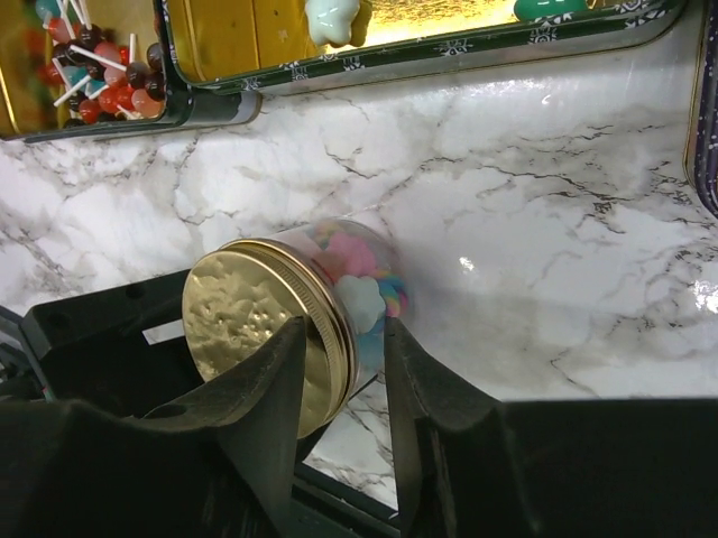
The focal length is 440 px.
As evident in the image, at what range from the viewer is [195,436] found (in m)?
0.054

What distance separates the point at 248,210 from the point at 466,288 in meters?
0.130

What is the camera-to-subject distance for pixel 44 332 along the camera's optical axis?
179 millimetres

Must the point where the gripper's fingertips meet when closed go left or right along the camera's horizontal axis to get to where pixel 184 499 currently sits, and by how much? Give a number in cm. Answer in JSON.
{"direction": "left", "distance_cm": 1.7}

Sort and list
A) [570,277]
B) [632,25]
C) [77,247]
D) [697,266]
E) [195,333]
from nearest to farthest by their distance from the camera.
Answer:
[632,25]
[697,266]
[570,277]
[195,333]
[77,247]

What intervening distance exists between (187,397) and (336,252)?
0.100 m

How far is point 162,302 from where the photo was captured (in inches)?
8.22

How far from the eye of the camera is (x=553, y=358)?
0.182 metres

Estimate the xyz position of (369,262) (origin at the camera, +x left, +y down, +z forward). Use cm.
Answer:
(-0.3, -0.4, 18.7)

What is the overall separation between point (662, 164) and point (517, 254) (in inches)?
2.27

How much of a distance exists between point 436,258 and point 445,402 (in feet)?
0.403

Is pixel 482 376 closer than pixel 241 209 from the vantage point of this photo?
Yes

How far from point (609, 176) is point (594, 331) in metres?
0.060

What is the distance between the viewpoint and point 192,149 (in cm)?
25.9

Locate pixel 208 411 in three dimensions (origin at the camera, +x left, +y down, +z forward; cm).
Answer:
(2.6, 2.4, 7.5)

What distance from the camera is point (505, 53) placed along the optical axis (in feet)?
0.453

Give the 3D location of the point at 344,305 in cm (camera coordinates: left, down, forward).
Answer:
(0.6, 1.3, 16.4)

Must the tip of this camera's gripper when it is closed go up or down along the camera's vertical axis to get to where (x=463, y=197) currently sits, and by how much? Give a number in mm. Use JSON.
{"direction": "up", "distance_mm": 50}

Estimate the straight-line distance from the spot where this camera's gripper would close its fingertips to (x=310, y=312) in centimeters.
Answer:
1.4

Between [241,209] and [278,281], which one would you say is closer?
[278,281]

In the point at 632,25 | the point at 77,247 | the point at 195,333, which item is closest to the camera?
the point at 632,25

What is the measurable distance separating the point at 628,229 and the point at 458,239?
0.208ft

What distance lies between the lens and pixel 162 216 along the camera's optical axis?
0.291m

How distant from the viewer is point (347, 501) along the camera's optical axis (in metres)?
0.279

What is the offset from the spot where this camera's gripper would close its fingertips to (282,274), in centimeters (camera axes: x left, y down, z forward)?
(2.2, -1.9, 0.7)

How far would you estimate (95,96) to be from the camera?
0.270m

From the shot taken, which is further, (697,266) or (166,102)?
(166,102)
